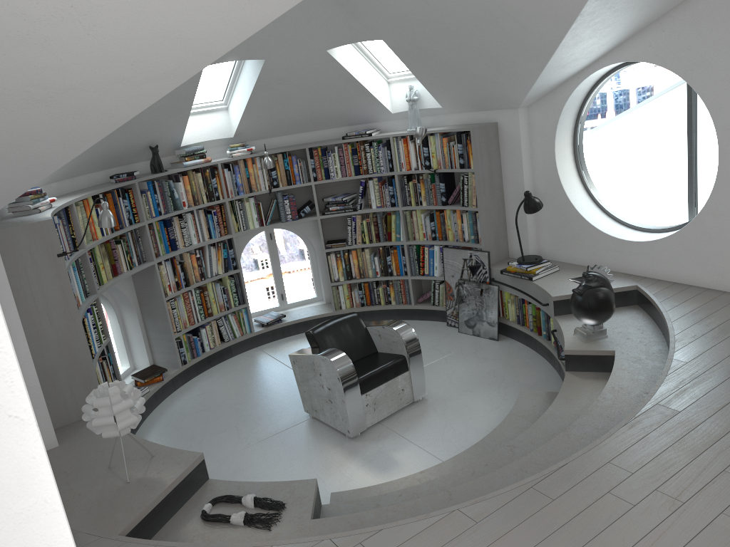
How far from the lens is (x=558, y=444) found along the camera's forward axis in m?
3.51

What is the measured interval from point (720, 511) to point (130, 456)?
3049 millimetres

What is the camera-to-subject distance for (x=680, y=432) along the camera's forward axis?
124 inches

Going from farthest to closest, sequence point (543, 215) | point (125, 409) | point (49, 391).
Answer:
point (543, 215) → point (49, 391) → point (125, 409)

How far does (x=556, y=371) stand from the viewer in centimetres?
541

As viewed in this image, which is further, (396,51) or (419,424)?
(396,51)

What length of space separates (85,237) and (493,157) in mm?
3727

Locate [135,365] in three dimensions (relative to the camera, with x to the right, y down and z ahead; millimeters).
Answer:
(-2296, 1108, 6330)

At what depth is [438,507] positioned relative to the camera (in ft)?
10.3

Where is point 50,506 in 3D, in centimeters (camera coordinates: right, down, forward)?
(-73, 59, 147)

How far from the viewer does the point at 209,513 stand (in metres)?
3.36

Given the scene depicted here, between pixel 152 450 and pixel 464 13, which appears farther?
pixel 464 13

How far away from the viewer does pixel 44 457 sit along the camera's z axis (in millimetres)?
1444

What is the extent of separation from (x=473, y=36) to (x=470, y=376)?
9.27 feet

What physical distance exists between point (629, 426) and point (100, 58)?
302cm

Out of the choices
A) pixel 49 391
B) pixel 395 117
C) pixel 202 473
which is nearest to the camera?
pixel 202 473

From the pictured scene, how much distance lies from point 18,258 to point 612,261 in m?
4.63

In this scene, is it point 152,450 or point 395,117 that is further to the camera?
point 395,117

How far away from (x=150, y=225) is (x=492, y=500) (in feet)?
14.1

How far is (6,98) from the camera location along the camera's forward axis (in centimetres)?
243

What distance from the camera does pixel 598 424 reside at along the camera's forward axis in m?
3.64

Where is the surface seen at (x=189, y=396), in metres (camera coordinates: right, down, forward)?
(-1.65, 1.34, 5.97)

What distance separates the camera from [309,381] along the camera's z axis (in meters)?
5.07
